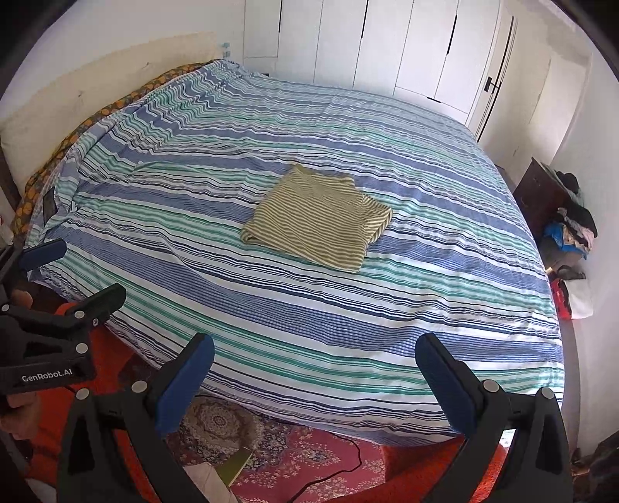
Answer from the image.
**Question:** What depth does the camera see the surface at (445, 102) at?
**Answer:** 1.554 meters

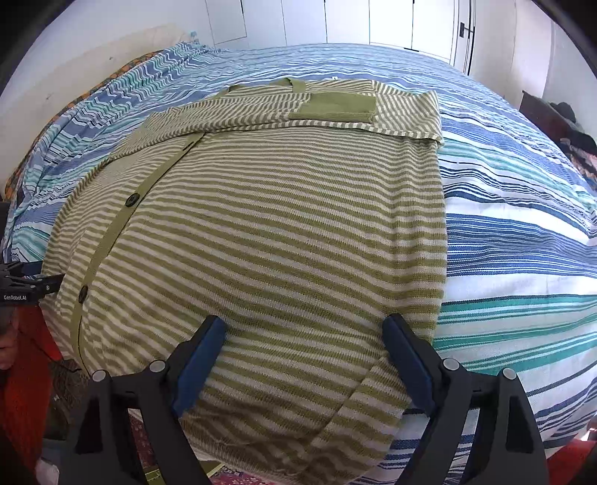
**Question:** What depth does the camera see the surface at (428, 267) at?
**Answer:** 0.103 meters

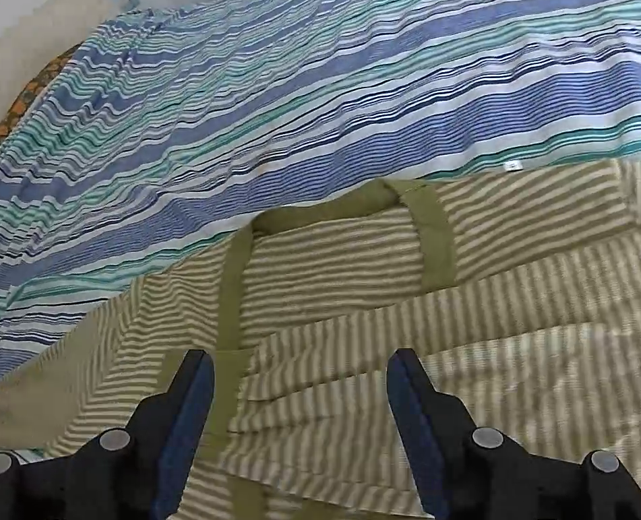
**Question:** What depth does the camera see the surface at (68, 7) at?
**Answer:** 1.133 meters

